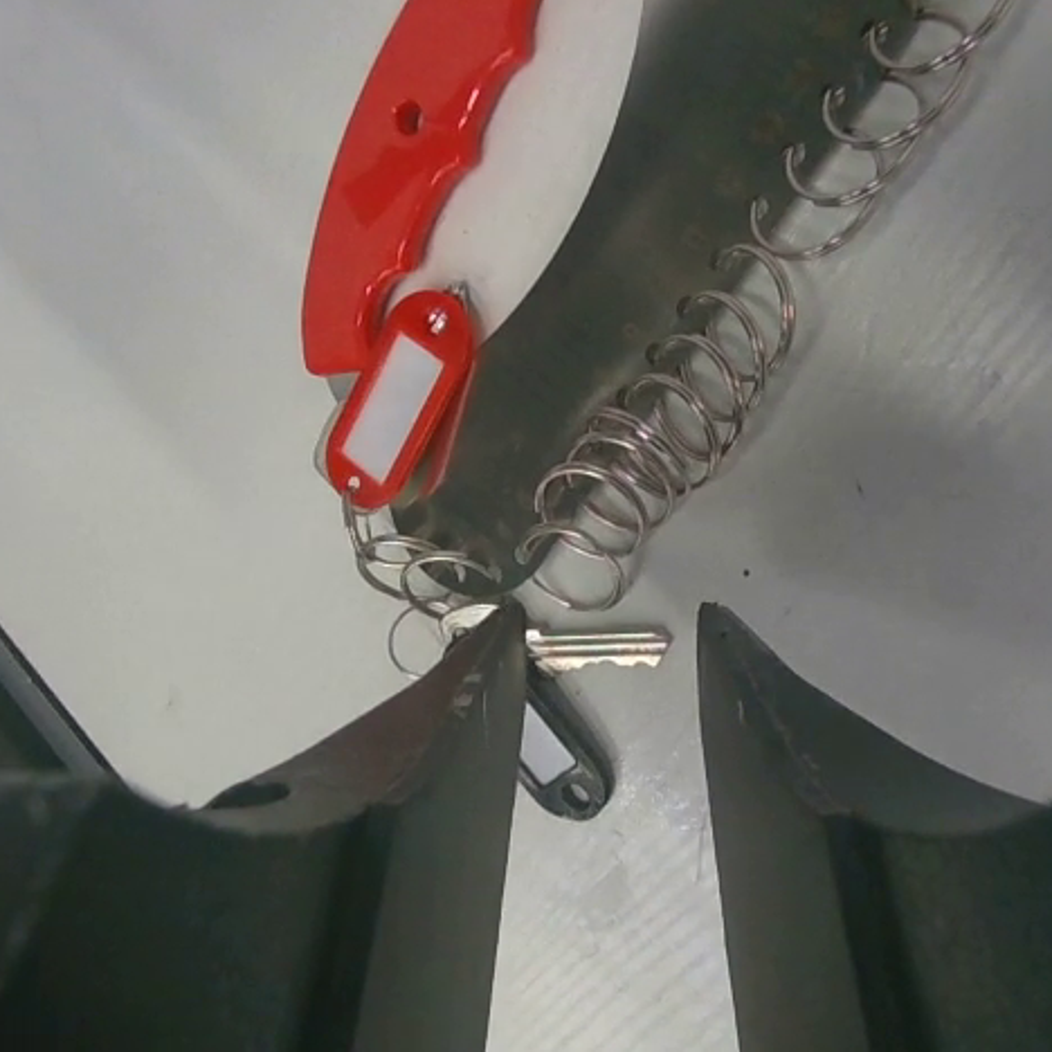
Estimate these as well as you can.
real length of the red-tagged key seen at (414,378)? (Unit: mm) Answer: 51 millimetres.
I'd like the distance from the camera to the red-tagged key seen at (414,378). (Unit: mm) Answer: 183 millimetres.
